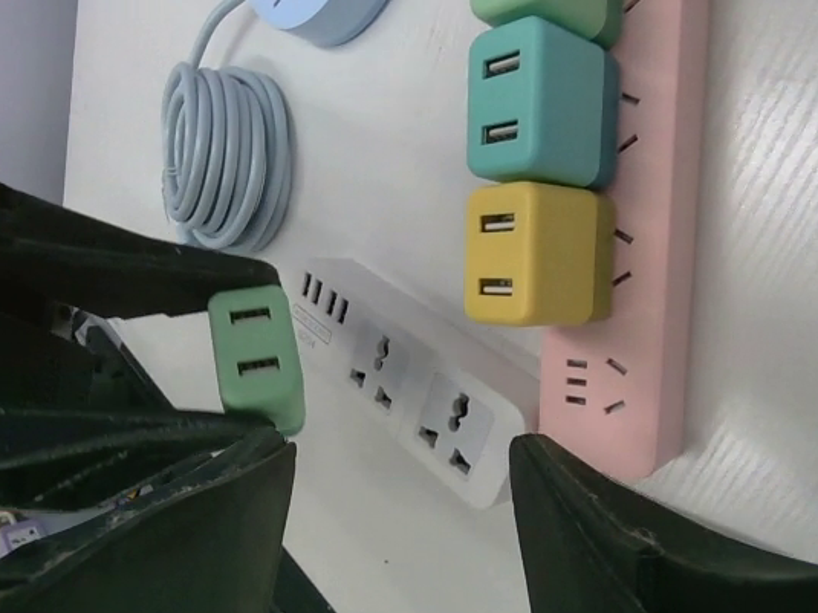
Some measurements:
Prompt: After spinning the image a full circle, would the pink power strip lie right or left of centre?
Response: right

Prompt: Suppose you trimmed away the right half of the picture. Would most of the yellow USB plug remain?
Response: no

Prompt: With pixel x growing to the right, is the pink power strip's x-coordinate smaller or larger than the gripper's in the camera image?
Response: larger

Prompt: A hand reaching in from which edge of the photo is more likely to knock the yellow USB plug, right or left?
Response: right

